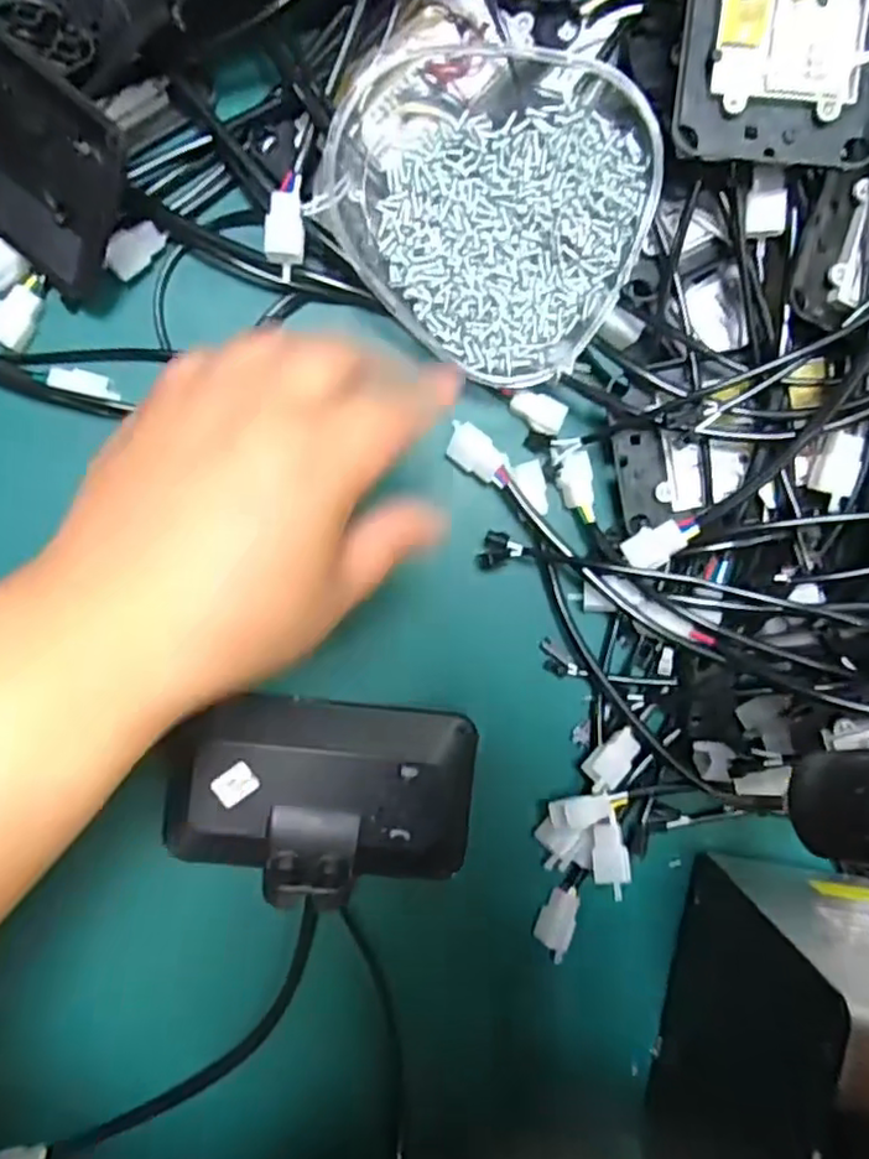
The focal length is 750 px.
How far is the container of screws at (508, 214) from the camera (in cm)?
35.8
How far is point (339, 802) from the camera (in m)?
0.363
